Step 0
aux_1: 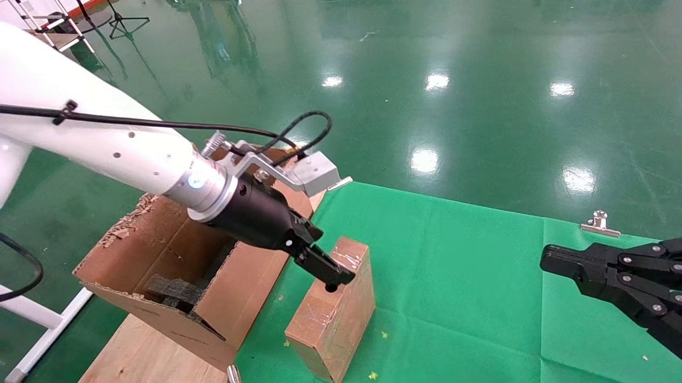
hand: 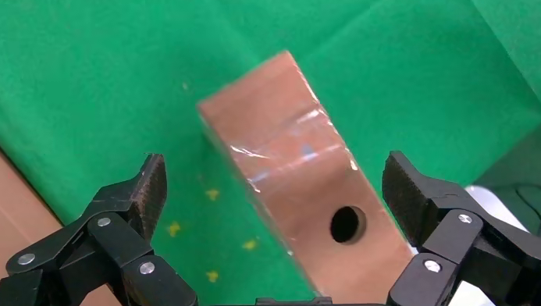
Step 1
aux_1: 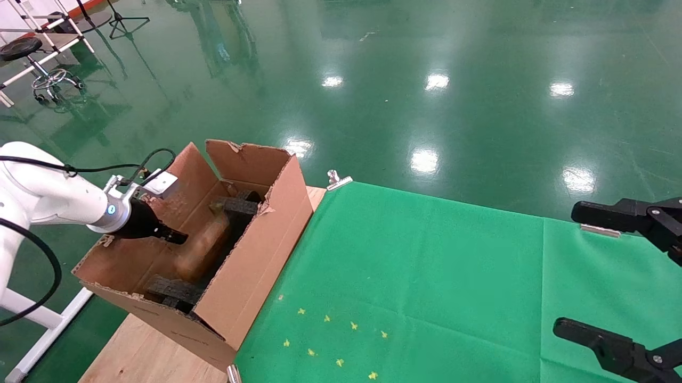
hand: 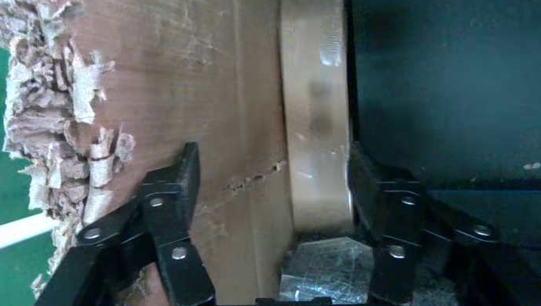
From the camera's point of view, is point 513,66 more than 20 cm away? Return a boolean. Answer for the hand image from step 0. true
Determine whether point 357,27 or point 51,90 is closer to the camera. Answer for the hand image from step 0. point 51,90
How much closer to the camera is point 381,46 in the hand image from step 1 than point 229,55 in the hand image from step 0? 6 cm
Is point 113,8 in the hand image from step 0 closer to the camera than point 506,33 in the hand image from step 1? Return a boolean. false
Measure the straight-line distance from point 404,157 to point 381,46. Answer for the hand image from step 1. 11 cm
